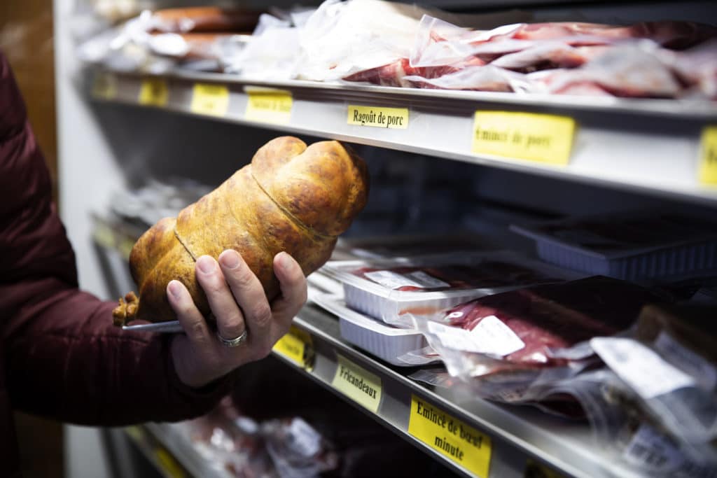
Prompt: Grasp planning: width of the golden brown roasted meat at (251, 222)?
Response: About 0.110 m.

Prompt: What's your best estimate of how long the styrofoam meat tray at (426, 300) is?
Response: About 0.221 m.

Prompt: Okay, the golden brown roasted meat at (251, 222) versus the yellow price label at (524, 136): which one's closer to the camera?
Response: The yellow price label.

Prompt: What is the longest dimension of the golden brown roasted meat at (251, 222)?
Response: About 0.258 m.

